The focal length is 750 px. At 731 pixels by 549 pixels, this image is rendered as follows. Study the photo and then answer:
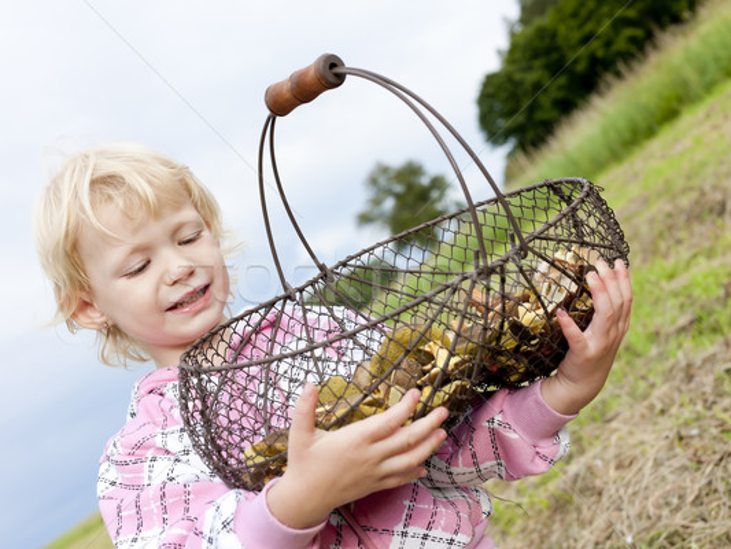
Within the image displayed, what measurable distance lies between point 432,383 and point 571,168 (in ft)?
24.9

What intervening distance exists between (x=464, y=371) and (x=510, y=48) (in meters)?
18.1

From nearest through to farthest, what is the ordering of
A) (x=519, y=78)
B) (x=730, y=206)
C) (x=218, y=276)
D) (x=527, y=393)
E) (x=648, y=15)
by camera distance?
(x=527, y=393)
(x=218, y=276)
(x=730, y=206)
(x=648, y=15)
(x=519, y=78)

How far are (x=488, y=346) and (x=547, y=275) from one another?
151 millimetres

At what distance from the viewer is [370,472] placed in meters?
0.84

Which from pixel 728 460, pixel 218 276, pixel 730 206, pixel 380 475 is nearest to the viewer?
pixel 380 475

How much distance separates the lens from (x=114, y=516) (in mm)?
1156

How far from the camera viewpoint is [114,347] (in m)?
1.56

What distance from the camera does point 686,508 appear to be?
1764 millimetres

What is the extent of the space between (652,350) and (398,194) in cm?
1555

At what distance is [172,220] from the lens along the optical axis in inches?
51.2

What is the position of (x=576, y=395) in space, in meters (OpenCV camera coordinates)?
(0.29, 0.17, 1.05)

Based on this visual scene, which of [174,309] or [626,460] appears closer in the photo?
[174,309]

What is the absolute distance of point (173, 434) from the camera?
3.97 ft

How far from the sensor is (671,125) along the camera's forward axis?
6.94 metres

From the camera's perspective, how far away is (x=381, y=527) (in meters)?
1.11

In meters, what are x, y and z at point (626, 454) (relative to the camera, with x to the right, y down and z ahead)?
(0.72, 0.50, 2.07)

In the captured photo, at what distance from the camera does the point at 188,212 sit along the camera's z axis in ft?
4.38

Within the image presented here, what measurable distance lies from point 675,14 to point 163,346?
15273 mm

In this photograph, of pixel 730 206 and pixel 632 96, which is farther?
pixel 632 96

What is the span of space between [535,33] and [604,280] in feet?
56.8

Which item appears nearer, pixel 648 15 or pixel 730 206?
pixel 730 206

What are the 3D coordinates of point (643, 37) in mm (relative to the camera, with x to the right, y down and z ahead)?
(5249, -4461, 14132)
